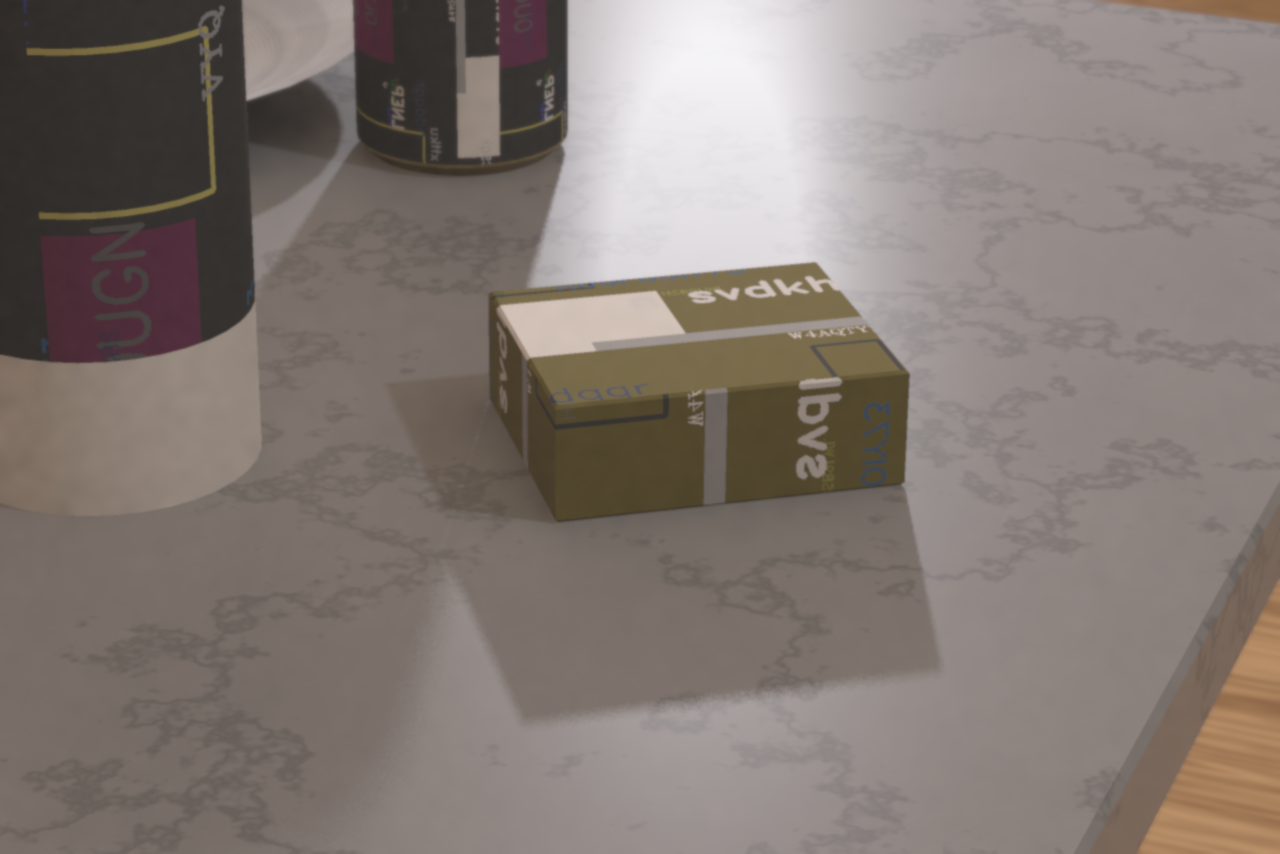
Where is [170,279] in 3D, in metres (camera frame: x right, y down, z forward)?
(-0.110, -0.034, 0.753)

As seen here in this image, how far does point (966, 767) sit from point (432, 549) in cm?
15.2

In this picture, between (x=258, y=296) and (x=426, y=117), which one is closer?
(x=258, y=296)

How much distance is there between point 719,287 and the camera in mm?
824

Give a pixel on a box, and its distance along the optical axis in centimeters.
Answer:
(695, 390), 76.5 centimeters

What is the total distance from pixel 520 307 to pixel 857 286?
0.436 feet

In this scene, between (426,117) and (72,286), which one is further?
(426,117)

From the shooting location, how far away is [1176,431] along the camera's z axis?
820 mm

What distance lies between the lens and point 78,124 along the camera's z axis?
28.71 inches

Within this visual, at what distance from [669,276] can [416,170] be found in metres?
0.18

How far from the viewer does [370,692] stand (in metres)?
0.69

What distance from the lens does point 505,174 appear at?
98.6cm

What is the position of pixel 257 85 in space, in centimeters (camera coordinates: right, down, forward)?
(-12.2, -10.9, 102.5)

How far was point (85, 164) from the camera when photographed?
2.406 ft

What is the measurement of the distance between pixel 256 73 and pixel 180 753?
41.8cm

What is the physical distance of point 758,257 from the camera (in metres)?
0.93

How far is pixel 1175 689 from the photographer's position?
702 mm

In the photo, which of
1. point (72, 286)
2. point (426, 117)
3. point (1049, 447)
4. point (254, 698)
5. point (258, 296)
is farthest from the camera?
point (426, 117)
